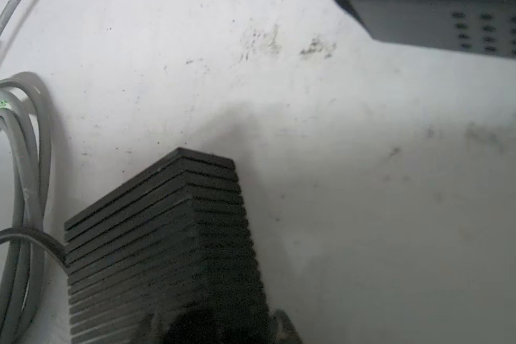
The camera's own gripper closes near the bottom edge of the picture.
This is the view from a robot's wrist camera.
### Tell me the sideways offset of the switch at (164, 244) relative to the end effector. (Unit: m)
Left 0.014 m.

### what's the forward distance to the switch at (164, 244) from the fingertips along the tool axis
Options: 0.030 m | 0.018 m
0.018 m

